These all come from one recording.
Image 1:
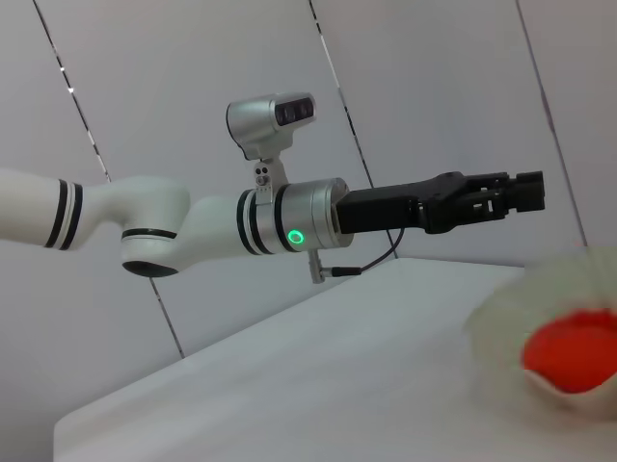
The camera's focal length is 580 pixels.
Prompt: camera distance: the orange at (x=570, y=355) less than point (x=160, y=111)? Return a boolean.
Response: true

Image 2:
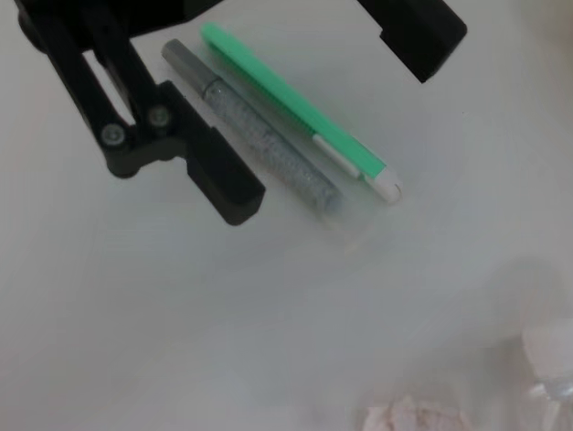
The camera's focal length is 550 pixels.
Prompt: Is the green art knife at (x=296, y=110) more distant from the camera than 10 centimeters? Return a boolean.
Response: true

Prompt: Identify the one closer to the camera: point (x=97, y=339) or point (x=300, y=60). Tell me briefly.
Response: Closer: point (x=97, y=339)

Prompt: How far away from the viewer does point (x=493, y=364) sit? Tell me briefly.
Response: Looks like 22.9 centimeters.

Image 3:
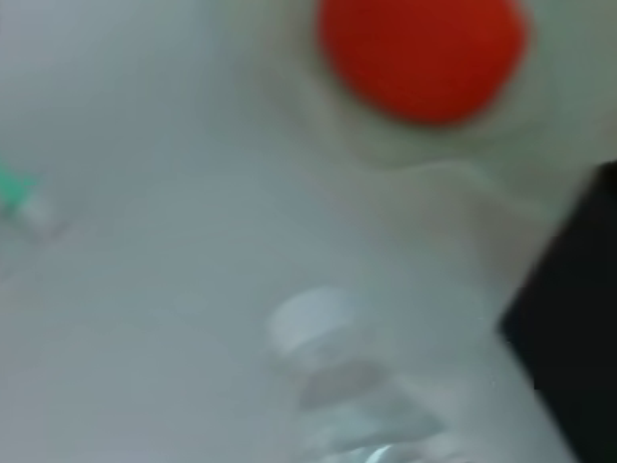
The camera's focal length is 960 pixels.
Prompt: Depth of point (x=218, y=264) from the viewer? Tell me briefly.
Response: Around 36.5 centimeters.

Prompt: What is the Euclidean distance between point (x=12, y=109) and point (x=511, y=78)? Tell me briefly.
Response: 20.1 centimeters or so.

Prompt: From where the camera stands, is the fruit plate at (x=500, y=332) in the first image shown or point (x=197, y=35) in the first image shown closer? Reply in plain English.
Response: Closer: the fruit plate at (x=500, y=332) in the first image shown

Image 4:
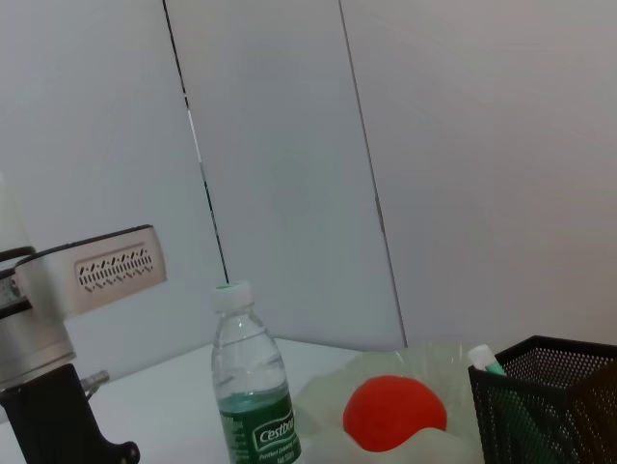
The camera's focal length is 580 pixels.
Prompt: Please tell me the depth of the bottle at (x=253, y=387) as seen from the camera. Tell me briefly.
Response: The bottle at (x=253, y=387) sits about 46.0 centimeters away.

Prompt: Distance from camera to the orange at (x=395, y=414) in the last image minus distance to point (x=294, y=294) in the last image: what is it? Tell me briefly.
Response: Approximately -45.0 centimeters.

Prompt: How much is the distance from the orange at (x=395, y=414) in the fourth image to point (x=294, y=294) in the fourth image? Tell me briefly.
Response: I'd say 46.3 centimeters.

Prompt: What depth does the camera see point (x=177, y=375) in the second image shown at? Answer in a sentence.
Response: The camera is 23.4 centimeters from point (x=177, y=375) in the second image shown.

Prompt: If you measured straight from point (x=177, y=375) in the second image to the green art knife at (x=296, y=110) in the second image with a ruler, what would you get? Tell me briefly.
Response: 12.9 centimeters or so.

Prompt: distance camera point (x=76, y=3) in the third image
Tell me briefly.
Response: It's roughly 42.5 centimeters from the lens.

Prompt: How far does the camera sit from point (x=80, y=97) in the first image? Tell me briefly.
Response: 83.8 centimeters from the camera.

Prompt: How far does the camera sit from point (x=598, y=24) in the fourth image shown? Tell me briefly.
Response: Depth: 50.5 centimeters.

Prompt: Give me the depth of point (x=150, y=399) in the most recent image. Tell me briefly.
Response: Maybe 80.5 centimeters.

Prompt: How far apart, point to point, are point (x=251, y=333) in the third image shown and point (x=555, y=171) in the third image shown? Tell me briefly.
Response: Around 14.9 centimeters, point to point.

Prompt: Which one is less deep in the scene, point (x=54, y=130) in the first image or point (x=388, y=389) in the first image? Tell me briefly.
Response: I'd say point (x=388, y=389) in the first image.

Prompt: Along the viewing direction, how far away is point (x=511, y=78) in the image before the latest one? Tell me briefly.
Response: Depth: 39.5 centimeters.

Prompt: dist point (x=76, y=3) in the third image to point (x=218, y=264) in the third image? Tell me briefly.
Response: Just about 14.1 centimeters.

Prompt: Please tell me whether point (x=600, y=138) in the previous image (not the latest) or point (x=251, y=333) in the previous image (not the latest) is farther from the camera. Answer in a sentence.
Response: That would be point (x=600, y=138) in the previous image (not the latest).

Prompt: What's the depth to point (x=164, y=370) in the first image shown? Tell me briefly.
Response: It's about 87.5 centimeters away.

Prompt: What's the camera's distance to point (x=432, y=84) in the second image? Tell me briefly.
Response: Looks like 27.3 centimeters.

